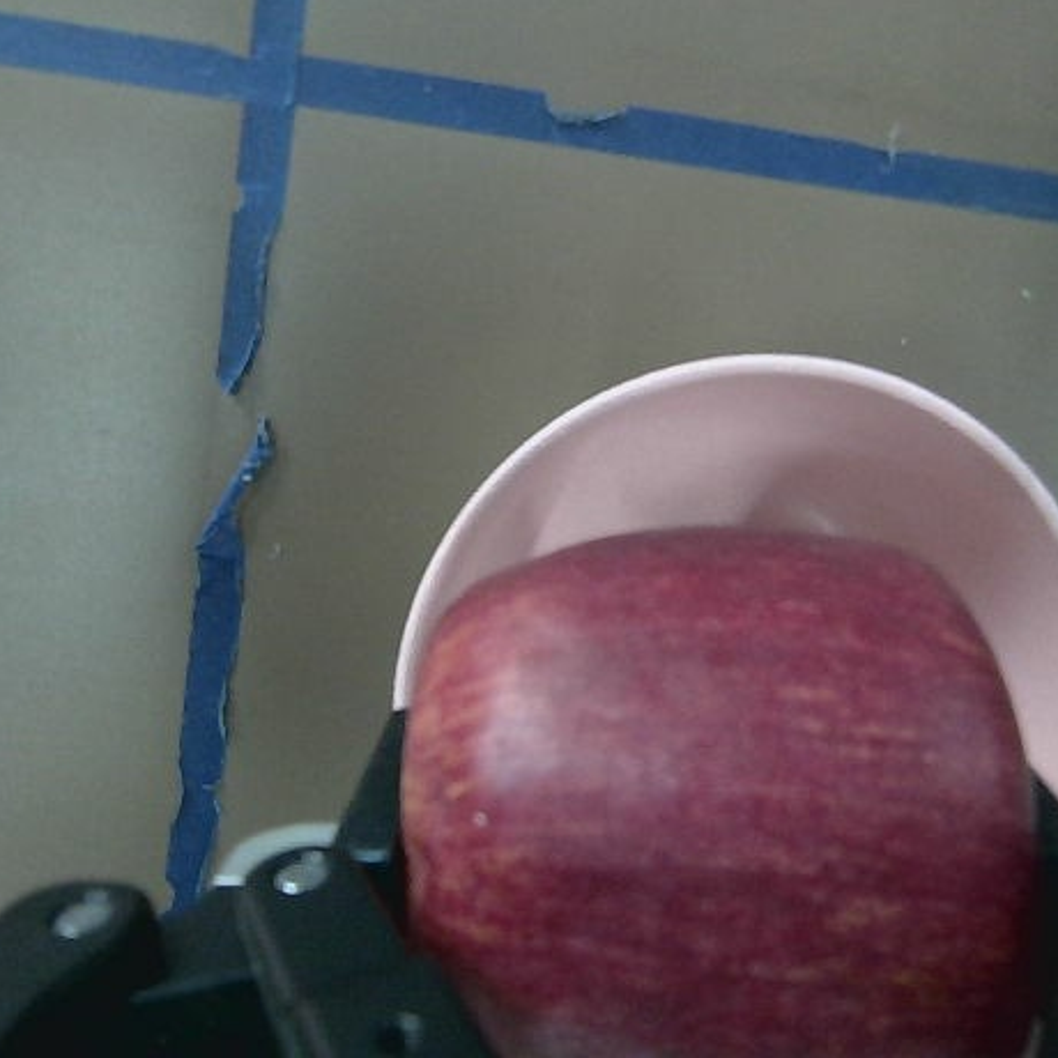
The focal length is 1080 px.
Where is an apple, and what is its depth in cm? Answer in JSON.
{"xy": [718, 792], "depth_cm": 11.6}
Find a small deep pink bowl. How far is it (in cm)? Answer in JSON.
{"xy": [764, 438], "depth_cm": 21.5}
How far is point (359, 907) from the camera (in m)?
0.105
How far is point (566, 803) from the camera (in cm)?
11.6
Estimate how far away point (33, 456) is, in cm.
22.3
